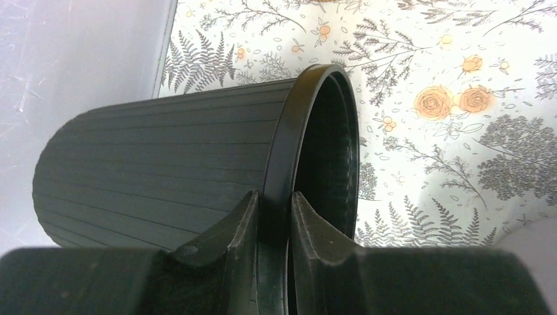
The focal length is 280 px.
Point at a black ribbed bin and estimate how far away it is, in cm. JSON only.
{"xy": [152, 164], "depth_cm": 20.6}
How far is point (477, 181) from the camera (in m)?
0.308
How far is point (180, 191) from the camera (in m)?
0.186
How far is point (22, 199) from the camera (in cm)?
34.6
